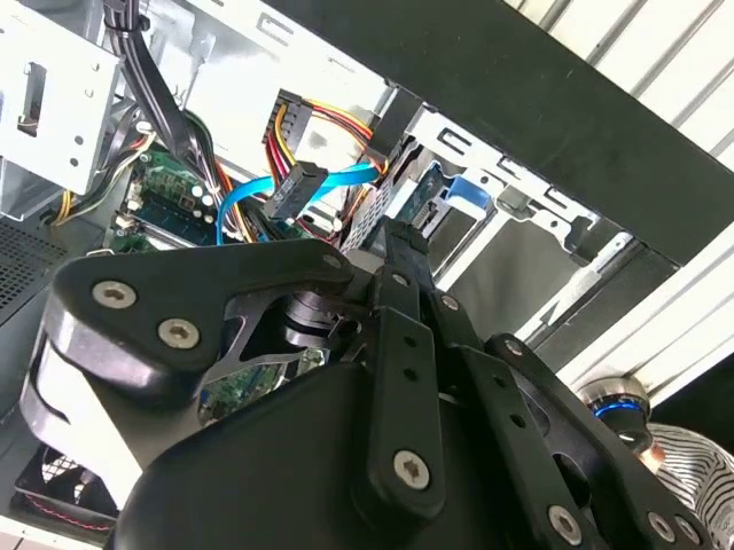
Please report the distance between the lens and the spot at 469,180.

~178 millimeters.

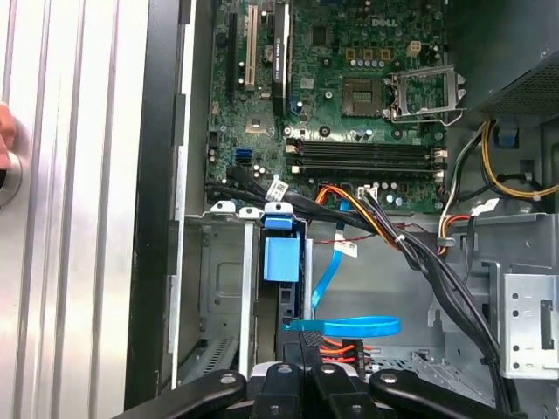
Please report the distance between the lens and the spot at 14,71.

~389 millimeters.

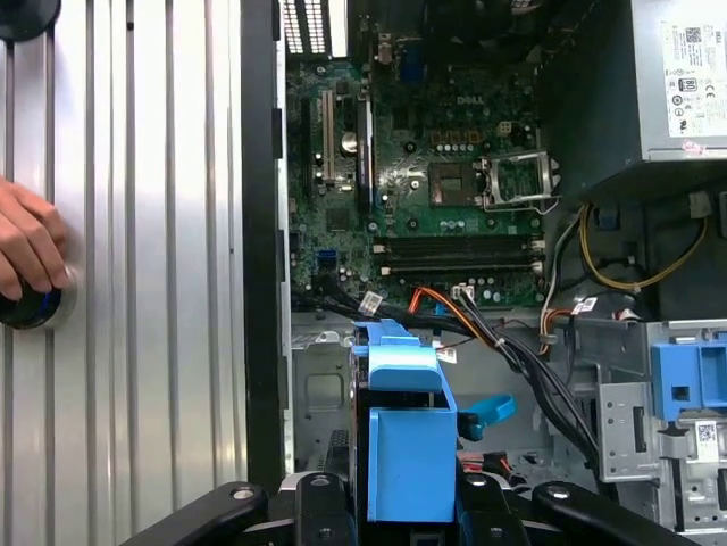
Please report the distance between the lens and the disk seen at 403,444.

~107 millimeters.

